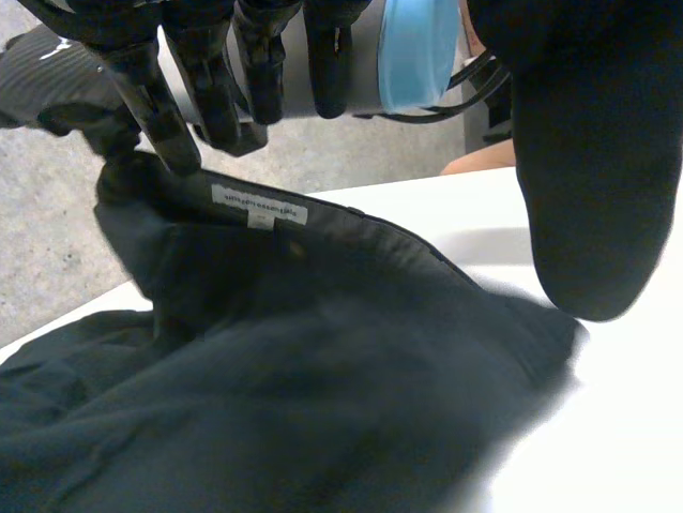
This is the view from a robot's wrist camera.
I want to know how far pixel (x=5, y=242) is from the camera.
59 cm
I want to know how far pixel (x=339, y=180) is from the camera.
110 cm
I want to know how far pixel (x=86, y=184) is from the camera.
67 cm
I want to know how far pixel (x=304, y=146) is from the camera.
101 cm
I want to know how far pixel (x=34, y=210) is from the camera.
62 cm
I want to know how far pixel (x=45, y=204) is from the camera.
63 cm
